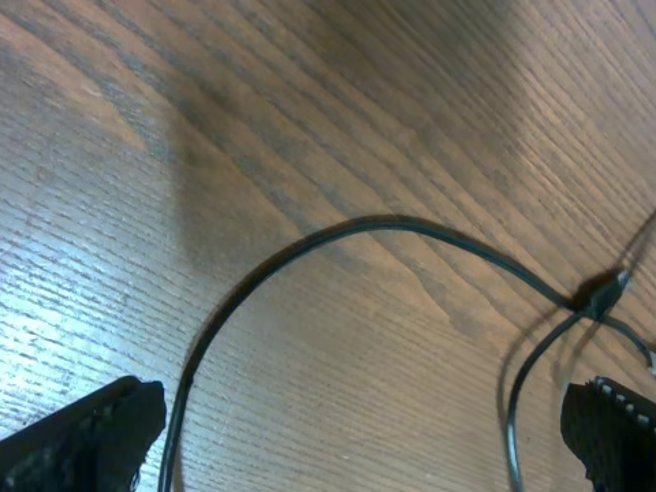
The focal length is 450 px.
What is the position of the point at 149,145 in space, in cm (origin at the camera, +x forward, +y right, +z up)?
(17.5, -6.7, 3.8)

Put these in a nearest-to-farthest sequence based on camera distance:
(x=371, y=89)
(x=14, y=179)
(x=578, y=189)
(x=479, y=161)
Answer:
(x=14, y=179) < (x=371, y=89) < (x=479, y=161) < (x=578, y=189)

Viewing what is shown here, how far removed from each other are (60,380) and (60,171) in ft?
0.264

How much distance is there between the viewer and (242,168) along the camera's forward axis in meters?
0.185

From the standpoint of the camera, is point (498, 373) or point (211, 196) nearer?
point (211, 196)

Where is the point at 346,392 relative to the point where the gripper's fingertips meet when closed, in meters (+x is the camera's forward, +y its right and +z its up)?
(0.122, 0.002, -0.038)

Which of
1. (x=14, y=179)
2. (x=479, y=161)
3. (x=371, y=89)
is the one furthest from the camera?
(x=479, y=161)

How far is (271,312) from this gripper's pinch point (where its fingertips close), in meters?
0.109

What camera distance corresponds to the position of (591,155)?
234mm

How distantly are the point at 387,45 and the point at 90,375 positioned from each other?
183 millimetres

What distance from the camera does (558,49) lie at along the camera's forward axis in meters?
0.217

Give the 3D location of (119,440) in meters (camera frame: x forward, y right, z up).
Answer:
(0.088, -0.040, -0.037)

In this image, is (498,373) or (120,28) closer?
(120,28)

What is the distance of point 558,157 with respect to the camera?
0.750ft

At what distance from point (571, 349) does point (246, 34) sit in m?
0.243

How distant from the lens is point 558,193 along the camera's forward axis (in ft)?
0.763

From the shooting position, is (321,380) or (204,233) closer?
(204,233)

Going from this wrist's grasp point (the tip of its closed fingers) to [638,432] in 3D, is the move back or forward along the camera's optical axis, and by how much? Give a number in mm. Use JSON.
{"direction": "back", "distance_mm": 23}

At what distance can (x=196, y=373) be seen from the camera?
7.66 inches

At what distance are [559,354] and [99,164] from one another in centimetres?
25.6

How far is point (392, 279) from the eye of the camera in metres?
0.213

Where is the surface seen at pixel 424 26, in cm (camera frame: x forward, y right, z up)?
(19.6, 4.3, 9.9)

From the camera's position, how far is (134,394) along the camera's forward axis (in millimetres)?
93

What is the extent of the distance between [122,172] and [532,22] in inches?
7.87

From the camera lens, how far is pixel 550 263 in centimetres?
23.9

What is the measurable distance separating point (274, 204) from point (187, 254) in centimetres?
4.0

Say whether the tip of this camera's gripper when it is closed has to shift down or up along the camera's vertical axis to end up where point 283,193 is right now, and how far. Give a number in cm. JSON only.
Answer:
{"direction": "up", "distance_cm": 5.6}
